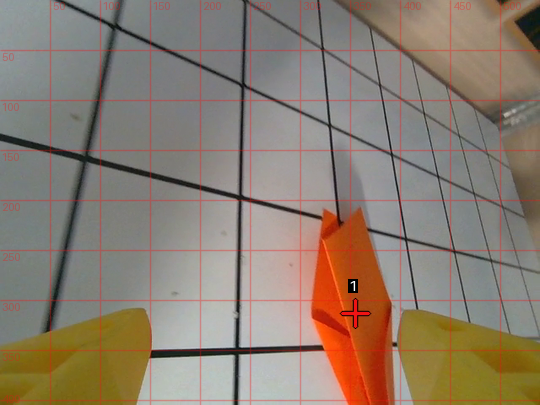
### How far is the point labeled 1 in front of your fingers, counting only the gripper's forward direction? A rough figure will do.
106 millimetres

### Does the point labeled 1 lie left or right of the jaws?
Right

